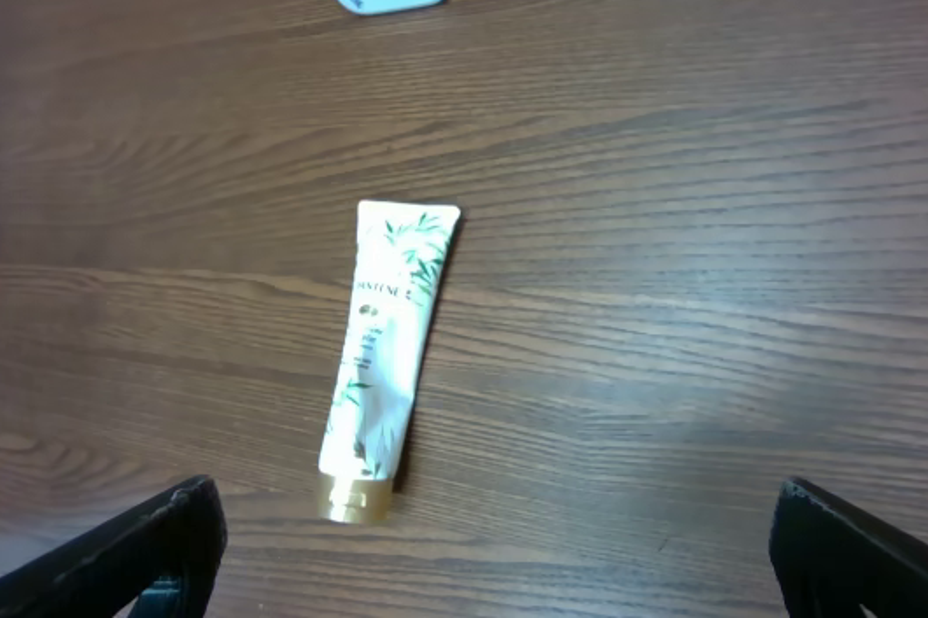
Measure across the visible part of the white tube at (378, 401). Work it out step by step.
Real span ≈ 20.9 cm
Endpoints: (359, 523), (410, 204)
Span in the image = √((410 − 359)² + (523 − 204)²) = 323 px
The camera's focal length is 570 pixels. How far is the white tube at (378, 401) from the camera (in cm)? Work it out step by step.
Distance from the camera = focal length × real span / span in the image = 570 × 20.9 / 323 = 36.9 cm
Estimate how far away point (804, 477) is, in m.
0.310
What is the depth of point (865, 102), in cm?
32.3
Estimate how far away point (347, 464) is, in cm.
34.4
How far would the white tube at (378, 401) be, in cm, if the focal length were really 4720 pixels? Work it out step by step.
Distance from the camera = focal length × real span / span in the image = 4720 × 20.9 / 323 = 305.4 cm
